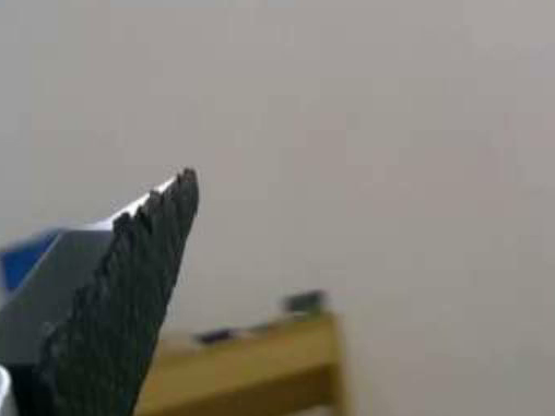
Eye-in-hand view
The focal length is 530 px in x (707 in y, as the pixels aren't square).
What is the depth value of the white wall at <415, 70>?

1.98 meters

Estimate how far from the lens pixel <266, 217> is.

1.92 meters

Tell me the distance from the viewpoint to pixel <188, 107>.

1.95 meters

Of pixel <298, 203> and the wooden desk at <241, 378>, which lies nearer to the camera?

the wooden desk at <241, 378>

